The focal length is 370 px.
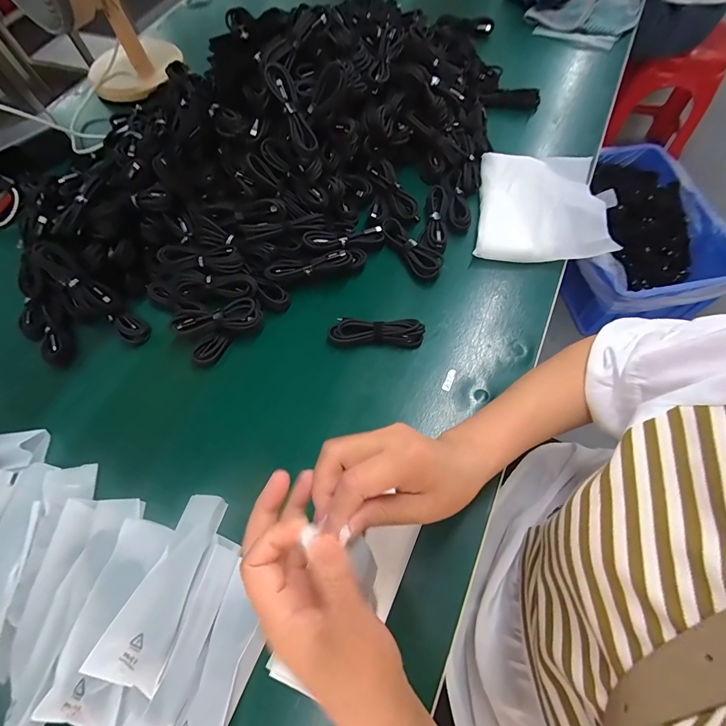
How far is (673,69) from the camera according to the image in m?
1.28

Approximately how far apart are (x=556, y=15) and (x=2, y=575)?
48.01 inches

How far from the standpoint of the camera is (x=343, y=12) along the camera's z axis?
536 mm

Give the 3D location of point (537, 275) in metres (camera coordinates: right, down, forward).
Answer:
(0.234, -0.118, 0.496)

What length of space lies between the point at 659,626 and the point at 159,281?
618 millimetres

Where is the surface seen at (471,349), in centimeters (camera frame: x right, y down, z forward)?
(13.3, -1.7, 45.1)

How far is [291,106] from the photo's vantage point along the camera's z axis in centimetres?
46.8

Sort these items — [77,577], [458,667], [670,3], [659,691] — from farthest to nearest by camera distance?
1. [670,3]
2. [458,667]
3. [77,577]
4. [659,691]

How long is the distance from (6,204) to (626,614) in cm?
92.2

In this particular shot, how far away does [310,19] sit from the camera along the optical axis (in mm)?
465

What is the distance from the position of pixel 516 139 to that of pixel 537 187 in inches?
9.74

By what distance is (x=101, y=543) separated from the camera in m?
0.35

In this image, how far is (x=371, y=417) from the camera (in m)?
0.42

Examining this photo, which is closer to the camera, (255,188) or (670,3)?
(255,188)

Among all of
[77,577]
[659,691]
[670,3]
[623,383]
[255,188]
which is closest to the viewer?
[659,691]

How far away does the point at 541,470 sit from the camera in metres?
0.45

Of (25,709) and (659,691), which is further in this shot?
(25,709)

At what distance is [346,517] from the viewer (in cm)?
22.6

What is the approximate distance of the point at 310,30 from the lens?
0.47m

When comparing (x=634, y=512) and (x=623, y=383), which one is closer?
(x=634, y=512)

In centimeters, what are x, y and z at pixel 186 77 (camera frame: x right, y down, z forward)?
(-26.0, -42.1, 54.4)

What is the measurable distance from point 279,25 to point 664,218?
1.34 metres

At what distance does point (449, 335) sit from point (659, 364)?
0.22m
